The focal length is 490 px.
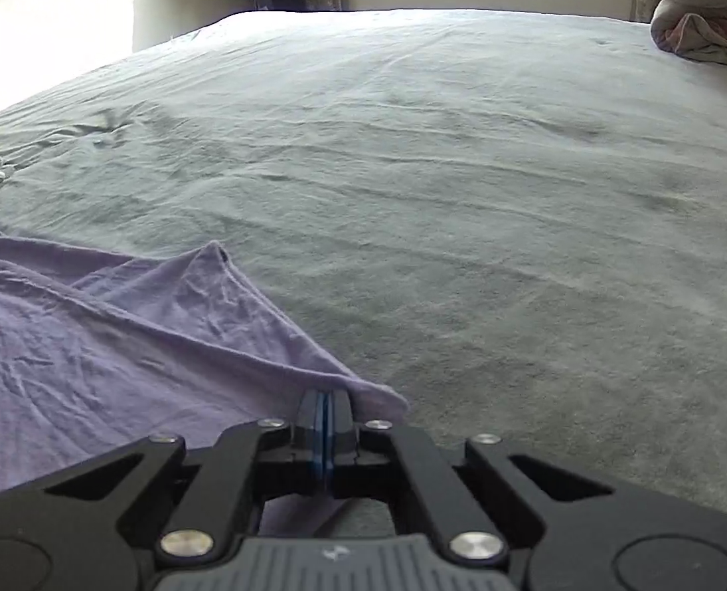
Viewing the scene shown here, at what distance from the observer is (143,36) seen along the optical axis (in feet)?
6.37

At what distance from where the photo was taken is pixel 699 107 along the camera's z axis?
42.3cm

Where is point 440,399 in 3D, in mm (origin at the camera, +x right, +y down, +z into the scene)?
(27, 36, 166)

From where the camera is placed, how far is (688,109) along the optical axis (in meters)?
0.42

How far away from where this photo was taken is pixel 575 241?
241 millimetres

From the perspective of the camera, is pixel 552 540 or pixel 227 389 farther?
pixel 227 389

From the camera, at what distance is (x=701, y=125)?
0.38 meters

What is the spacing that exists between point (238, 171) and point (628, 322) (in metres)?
0.29

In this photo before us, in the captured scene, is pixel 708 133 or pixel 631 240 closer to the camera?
pixel 631 240

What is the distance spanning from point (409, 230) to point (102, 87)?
0.94m

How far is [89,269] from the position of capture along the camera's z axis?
253 millimetres

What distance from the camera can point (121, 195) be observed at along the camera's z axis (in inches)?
13.81

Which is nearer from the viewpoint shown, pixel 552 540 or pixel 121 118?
pixel 552 540

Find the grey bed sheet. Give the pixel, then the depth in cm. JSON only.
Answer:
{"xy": [462, 174], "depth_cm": 31.8}

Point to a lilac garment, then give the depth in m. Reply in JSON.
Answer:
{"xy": [64, 347], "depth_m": 0.194}

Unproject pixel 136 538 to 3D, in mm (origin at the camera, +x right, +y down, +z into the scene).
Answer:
(-35, 38, 64)

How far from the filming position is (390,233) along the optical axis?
263 millimetres

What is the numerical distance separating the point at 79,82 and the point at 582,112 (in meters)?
1.21
